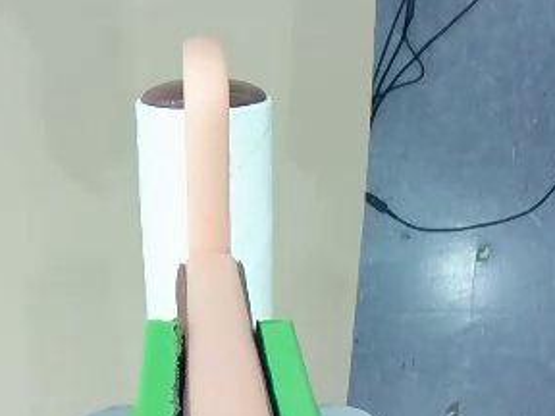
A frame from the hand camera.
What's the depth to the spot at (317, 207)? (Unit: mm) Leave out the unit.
393
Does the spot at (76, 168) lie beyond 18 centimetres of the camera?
yes
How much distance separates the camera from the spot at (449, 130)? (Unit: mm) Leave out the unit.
1263
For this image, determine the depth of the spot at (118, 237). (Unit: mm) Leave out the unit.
395
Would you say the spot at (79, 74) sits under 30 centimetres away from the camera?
no
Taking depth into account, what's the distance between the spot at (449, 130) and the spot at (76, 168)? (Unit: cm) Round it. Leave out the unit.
98
